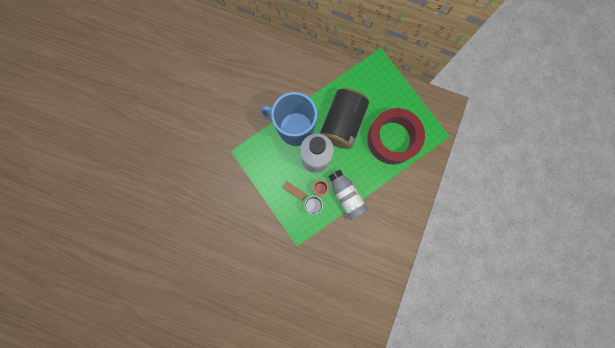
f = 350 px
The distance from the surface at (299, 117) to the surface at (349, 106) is 12 cm.
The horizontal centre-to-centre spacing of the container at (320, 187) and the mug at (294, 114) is 14 cm.
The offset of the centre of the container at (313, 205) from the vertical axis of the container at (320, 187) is 4 cm.
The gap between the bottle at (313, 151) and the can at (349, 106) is 1 cm.
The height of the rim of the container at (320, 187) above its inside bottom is 3 cm.
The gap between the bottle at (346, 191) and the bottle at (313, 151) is 2 cm.
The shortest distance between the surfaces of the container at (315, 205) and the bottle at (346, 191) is 3 cm.
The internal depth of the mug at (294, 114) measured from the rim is 11 cm.
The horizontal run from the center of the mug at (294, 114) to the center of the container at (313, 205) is 17 cm.
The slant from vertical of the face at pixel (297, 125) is 90 degrees.
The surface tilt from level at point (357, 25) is 90 degrees.
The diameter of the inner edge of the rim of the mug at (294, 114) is 8 cm.
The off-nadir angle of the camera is 7 degrees.
